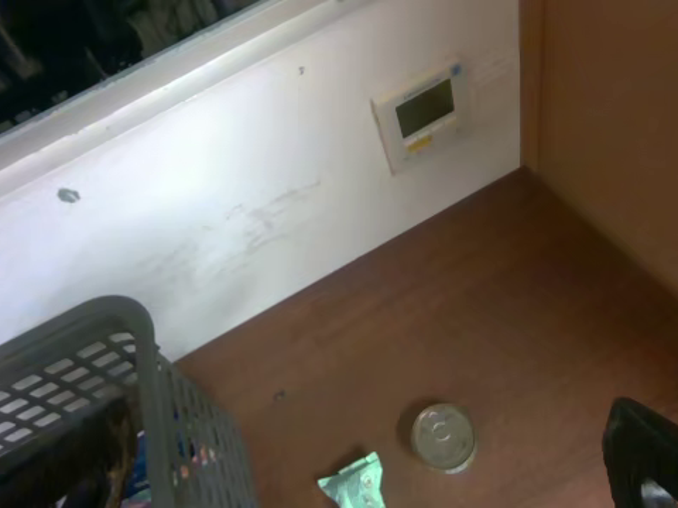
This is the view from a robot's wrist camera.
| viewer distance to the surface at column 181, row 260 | 24 inches |
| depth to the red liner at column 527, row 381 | Can't see any red liner |
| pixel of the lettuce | Lettuce not visible |
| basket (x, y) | column 54, row 374 |
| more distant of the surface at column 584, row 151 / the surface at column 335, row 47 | The surface at column 584, row 151 |
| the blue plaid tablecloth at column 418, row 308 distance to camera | Not in frame |
